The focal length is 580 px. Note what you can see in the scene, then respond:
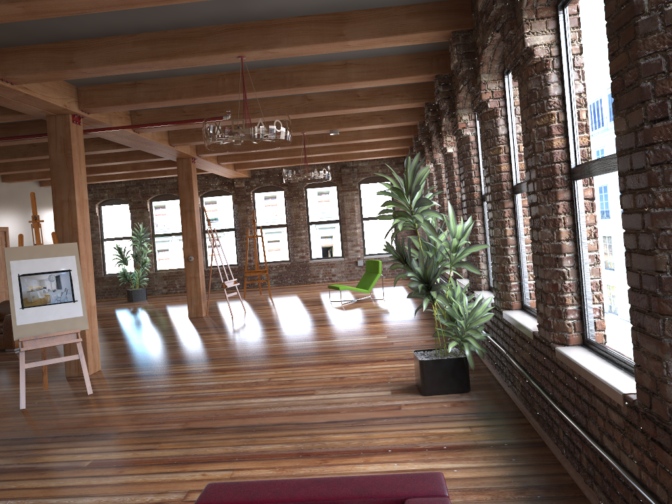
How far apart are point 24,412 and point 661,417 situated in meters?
5.39

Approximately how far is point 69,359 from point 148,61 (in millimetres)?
3106

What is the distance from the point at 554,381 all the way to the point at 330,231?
12.6 m

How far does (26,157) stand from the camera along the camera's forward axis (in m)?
9.93

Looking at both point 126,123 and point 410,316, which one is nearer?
point 126,123

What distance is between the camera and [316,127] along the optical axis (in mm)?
9556

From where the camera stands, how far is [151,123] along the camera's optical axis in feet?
27.1

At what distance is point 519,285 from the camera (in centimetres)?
488

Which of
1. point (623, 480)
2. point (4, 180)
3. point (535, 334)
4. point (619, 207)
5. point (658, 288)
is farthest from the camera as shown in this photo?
point (4, 180)

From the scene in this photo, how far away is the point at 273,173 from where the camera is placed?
15.9 metres

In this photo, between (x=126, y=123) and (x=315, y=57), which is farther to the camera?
(x=126, y=123)

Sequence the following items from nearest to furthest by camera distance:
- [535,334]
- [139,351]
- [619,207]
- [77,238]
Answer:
[619,207] < [535,334] < [77,238] < [139,351]

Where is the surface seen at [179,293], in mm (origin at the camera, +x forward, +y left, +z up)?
(16175, 4355, -1907)

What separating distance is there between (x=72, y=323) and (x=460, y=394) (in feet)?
13.0

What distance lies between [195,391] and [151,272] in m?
11.2

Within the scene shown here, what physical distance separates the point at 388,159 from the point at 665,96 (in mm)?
13741

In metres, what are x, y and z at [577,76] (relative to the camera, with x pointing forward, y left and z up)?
(3.28, -1.36, 0.84)

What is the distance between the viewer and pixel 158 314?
40.2 feet

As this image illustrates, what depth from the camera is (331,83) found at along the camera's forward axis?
659cm

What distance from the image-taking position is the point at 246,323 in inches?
390

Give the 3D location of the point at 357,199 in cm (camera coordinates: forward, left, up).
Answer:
(1587, -60, 71)

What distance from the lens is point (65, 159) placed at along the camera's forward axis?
22.4 ft
